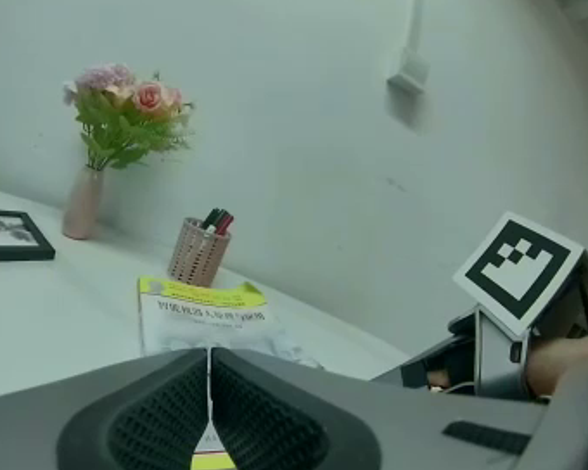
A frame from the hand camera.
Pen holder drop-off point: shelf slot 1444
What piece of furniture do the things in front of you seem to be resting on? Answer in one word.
Table
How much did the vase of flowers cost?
I can't tell what the vase of flowers cost from a photo.
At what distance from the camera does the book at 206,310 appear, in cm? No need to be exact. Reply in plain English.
About 32 centimeters.
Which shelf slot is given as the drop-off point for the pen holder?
The drop-off point for the pen holder is shelf slot 1444.
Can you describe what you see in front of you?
I see a white surface against a pale wall, with a pink vase of flowers, a mesh holder of pens, a dark-framed picture and a book with a yellow and white cover. My gripper's dark fingers are at the bottom of the view. On the right there is a black and white square marker on a device, with part of a hand beside it.
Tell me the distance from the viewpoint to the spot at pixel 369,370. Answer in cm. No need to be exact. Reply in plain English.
40 centimeters or so.
